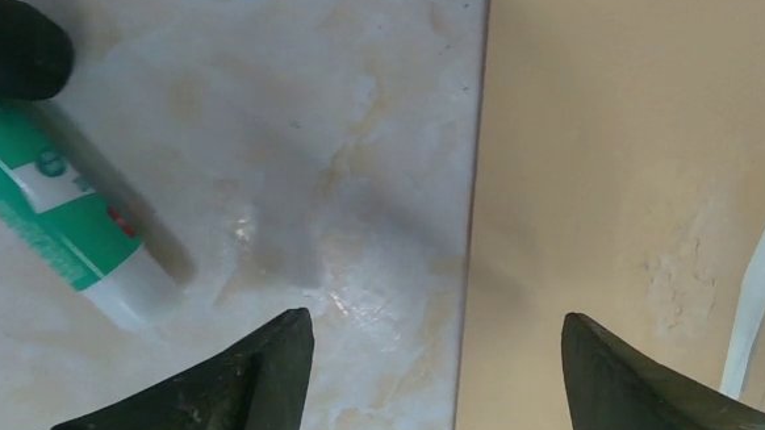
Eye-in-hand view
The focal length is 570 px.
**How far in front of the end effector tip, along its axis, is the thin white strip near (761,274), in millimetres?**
Roughly 28 mm ahead of the tips.

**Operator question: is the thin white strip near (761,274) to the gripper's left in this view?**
No.

